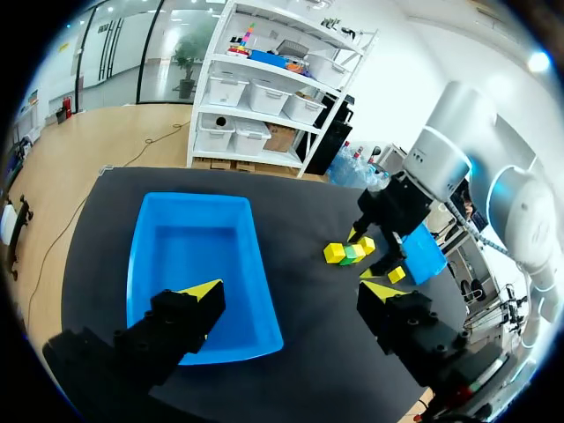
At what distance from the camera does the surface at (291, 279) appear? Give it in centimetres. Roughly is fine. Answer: approximately 31 centimetres
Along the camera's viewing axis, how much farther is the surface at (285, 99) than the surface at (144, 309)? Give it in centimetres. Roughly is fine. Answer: approximately 108 centimetres
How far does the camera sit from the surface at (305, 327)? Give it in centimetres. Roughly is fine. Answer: approximately 25 centimetres
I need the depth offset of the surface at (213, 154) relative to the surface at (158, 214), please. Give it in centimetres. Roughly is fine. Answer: approximately 115 centimetres
